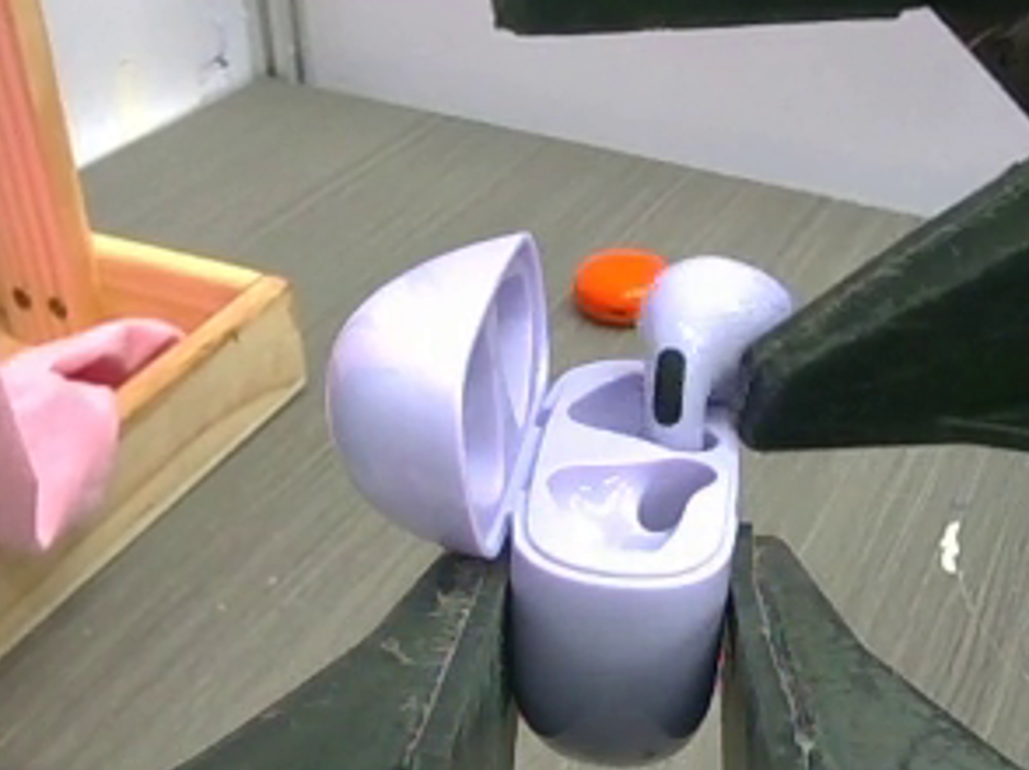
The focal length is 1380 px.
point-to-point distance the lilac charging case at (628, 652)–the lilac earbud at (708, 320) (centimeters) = 3.8
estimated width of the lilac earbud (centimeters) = 1.2
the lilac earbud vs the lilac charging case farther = lilac earbud
